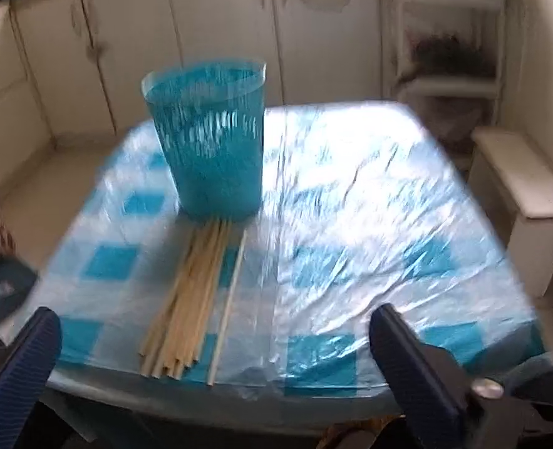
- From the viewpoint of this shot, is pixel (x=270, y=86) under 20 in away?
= nope
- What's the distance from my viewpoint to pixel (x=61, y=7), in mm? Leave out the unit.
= 1196
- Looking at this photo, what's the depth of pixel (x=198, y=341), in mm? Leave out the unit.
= 311
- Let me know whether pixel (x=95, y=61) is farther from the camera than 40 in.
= yep
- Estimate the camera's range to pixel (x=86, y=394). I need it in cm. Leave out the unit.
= 27.6
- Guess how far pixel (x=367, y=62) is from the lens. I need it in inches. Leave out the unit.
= 50.0
